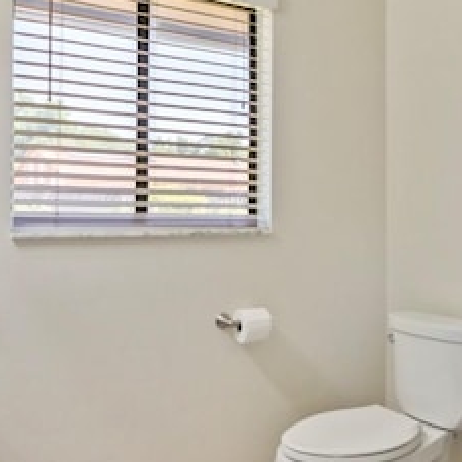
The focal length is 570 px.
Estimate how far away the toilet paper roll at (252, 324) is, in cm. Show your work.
Edge pixels: (232, 317), (272, 317)
Actual span ≈ 14.0 cm
Span in the image = 272 - 232 = 40 px
Distance = focal length × actual span / span in the image = 570 × 14.0 / 40 = 199.5 cm
